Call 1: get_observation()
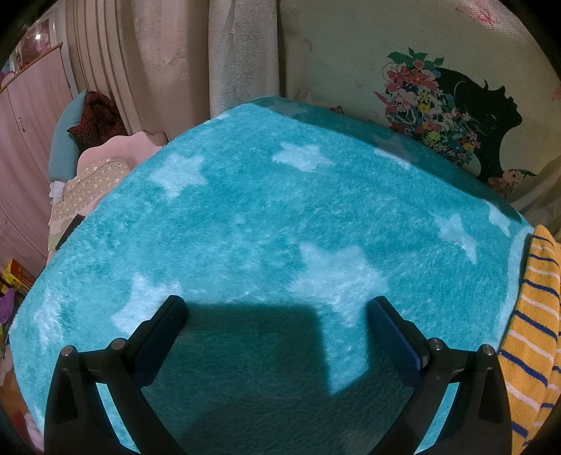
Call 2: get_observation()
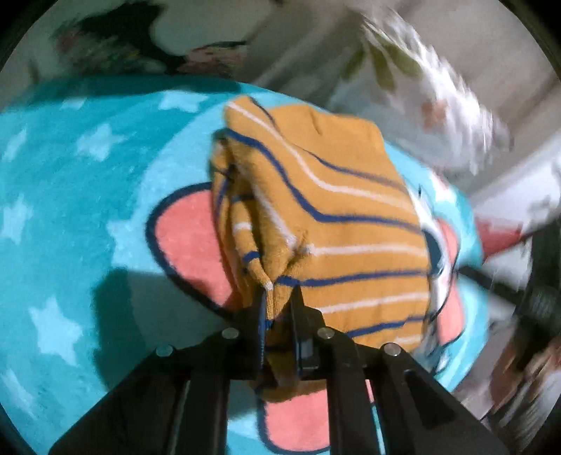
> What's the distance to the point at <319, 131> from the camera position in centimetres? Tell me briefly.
The point at <319, 131> lies at roughly 19cm from the camera.
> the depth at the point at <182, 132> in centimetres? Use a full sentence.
The point at <182, 132> has a depth from the camera of 17cm.
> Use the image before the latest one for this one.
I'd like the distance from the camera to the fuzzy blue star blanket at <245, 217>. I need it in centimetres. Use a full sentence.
The camera sees the fuzzy blue star blanket at <245, 217> at a depth of 14cm.
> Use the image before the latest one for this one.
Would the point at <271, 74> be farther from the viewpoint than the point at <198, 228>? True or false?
true
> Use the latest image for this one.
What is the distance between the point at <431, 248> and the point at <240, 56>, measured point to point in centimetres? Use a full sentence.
Taking depth into account, the point at <431, 248> and the point at <240, 56> are 41cm apart.
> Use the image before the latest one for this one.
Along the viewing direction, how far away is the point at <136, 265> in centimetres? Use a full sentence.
Along the camera's viewing axis, the point at <136, 265> is 12cm out.
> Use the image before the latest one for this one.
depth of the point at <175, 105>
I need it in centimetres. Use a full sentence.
Along the camera's viewing axis, the point at <175, 105> is 39cm out.
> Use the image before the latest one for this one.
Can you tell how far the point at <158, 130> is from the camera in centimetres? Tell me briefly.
The camera depth at the point at <158, 130> is 52cm.
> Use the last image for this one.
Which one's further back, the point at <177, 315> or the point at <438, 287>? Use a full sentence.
Of the point at <177, 315> and the point at <438, 287>, the one farther from the camera is the point at <438, 287>.
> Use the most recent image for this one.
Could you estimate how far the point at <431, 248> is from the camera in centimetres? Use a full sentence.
The range from the camera to the point at <431, 248> is 29cm.
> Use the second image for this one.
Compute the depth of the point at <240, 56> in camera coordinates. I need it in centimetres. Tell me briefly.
The point at <240, 56> lies at roughly 22cm from the camera.
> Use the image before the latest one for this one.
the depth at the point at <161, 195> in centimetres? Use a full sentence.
The range from the camera to the point at <161, 195> is 15cm.
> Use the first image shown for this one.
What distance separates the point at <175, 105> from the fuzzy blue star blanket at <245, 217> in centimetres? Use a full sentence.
In the real scene, the point at <175, 105> and the fuzzy blue star blanket at <245, 217> are separated by 43cm, point to point.
